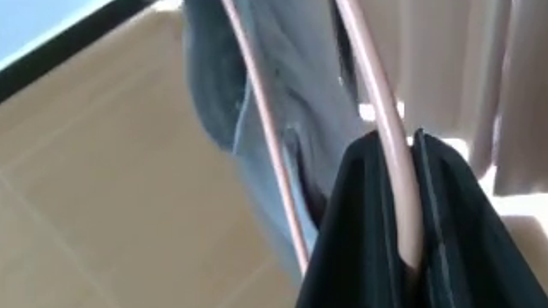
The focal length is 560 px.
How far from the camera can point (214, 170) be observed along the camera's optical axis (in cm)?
147.5

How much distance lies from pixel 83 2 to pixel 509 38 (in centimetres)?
161.1

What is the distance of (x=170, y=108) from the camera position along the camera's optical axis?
5.336 feet

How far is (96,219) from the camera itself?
150.7 cm

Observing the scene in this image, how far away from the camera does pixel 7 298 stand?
1443mm

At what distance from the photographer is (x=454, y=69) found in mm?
997

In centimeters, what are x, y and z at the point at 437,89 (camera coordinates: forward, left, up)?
(108.0, -32.8, 12.9)

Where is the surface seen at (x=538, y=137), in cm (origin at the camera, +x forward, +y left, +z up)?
(97.4, -49.2, 3.1)

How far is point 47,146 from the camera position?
1.71 m

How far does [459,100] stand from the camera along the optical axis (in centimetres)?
105.7

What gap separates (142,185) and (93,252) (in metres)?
0.20

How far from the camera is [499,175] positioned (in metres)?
1.14

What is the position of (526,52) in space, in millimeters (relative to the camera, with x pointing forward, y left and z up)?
(844, -404, 164)

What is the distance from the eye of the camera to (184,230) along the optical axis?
1406mm
